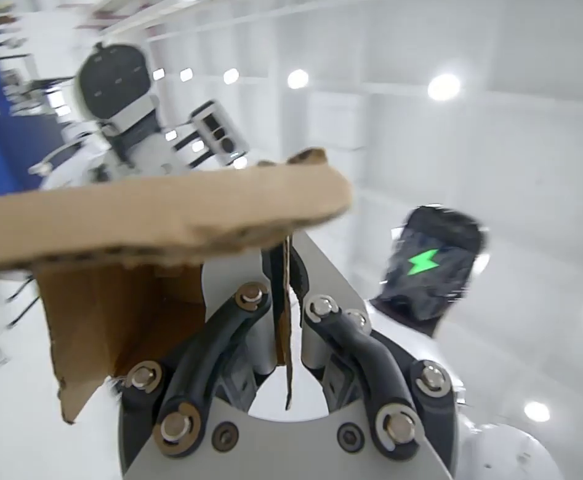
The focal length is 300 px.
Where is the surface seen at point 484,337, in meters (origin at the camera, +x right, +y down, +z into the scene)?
(3.617, 1.820, 5.458)

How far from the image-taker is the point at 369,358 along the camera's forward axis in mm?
76

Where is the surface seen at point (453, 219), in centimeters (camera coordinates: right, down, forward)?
(29.7, -3.7, 53.6)

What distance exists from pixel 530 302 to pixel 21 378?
6.838m

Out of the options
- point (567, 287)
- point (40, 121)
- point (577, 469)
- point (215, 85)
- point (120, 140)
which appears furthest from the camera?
point (215, 85)

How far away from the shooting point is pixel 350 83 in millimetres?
5706

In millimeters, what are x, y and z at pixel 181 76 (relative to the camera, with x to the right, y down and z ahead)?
(-3083, -4605, 8003)

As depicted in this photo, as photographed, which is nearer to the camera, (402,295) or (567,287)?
(402,295)

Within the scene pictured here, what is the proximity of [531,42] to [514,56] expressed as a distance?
0.257 m

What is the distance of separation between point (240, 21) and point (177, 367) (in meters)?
8.401

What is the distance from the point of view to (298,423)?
62 mm

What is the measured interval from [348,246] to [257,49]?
16.633ft

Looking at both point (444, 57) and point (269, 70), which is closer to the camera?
point (444, 57)

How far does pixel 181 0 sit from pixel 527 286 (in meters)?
8.892

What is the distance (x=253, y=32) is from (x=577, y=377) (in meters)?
9.372

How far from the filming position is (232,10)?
6.704 metres

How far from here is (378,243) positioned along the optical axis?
20.642 feet

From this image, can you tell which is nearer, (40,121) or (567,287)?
(40,121)

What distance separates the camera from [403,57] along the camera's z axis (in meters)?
4.976

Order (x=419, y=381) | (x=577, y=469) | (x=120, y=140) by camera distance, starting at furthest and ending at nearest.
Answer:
(x=577, y=469) > (x=120, y=140) > (x=419, y=381)

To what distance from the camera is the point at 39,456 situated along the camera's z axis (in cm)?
202.8

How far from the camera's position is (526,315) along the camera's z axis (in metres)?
4.968

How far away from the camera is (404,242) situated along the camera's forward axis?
0.577m
